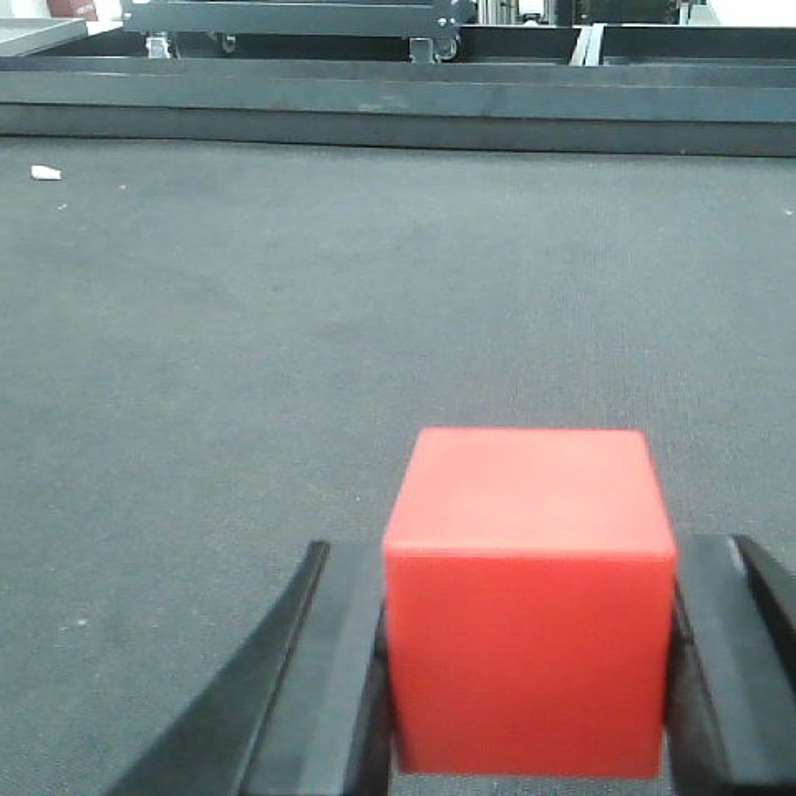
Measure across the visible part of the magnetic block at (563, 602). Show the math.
True span: about 3.5 cm
Opposite edges: (383, 601), (675, 604)
Span in the image = sqrt((675 - 383)^2 + (604 - 601)^2) = 292 px
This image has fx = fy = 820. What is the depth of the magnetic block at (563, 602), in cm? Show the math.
Distance from the camera = focal length * true span / span in the image = 820 * 3.5 / 292 = 9.8 cm
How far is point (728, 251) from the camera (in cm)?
73.4
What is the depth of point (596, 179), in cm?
89.6
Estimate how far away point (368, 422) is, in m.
0.512
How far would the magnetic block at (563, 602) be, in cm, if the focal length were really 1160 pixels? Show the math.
Distance from the camera = focal length * true span / span in the image = 1160 * 3.5 / 292 = 13.9 cm
